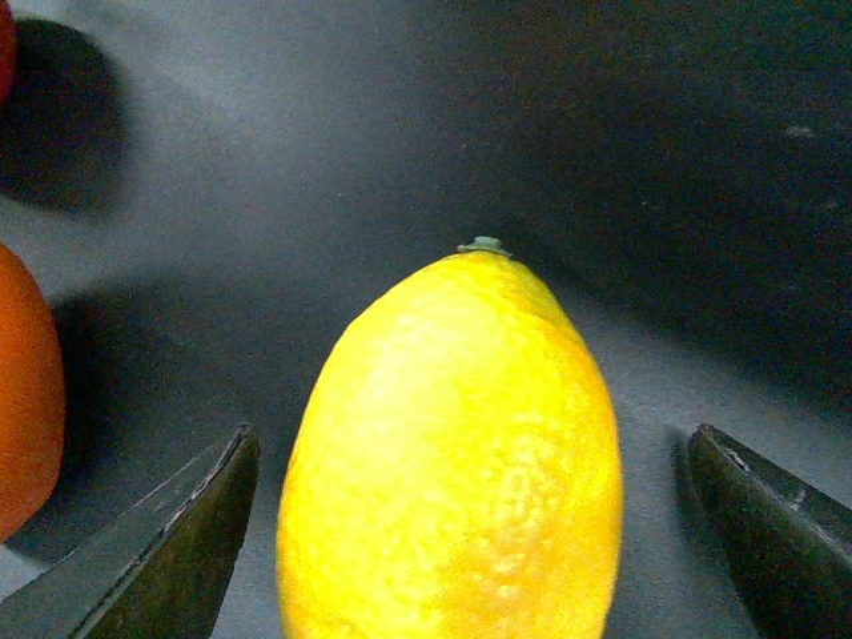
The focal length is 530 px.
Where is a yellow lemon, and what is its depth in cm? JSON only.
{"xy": [453, 453], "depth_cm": 6.8}
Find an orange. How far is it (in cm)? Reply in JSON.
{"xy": [20, 386], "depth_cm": 10.9}
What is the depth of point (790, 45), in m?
0.115
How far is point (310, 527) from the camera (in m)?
0.074
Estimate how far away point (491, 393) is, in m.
0.071
